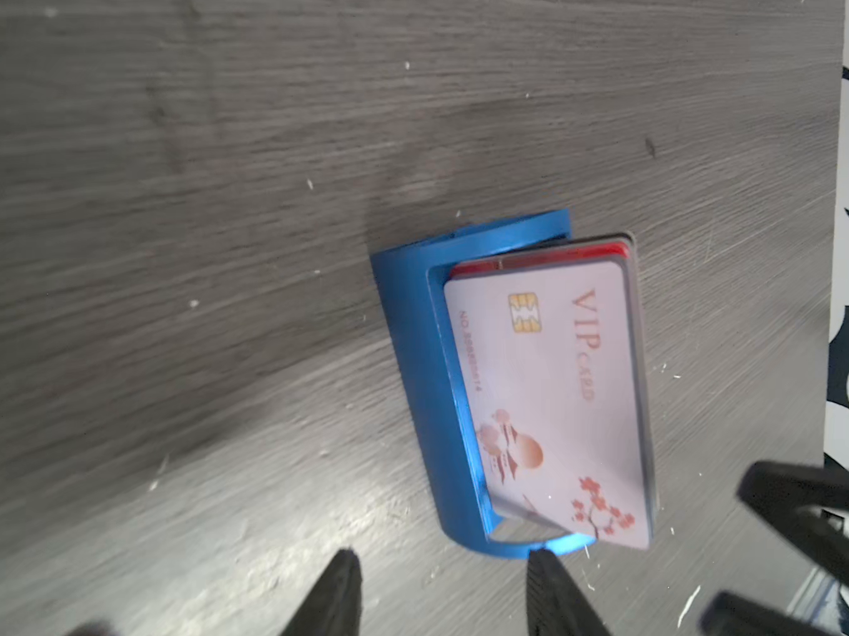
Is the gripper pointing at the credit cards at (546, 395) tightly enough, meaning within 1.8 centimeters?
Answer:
Nope.
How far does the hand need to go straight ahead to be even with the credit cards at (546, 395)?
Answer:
4.5 centimeters.
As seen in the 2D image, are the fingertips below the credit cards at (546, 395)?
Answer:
Yep.
